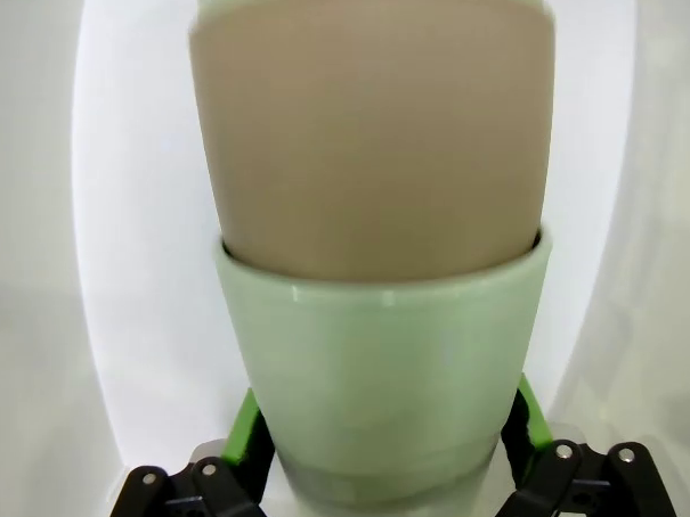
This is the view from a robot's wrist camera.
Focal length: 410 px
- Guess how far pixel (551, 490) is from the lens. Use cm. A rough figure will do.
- 7 centimetres.
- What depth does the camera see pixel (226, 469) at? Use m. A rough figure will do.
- 0.09 metres.
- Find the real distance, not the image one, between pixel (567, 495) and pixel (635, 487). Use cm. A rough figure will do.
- 2 centimetres.
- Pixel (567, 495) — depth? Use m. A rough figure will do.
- 0.08 metres.
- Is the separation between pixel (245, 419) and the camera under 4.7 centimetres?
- No.
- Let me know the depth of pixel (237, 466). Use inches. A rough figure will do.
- 4 inches.
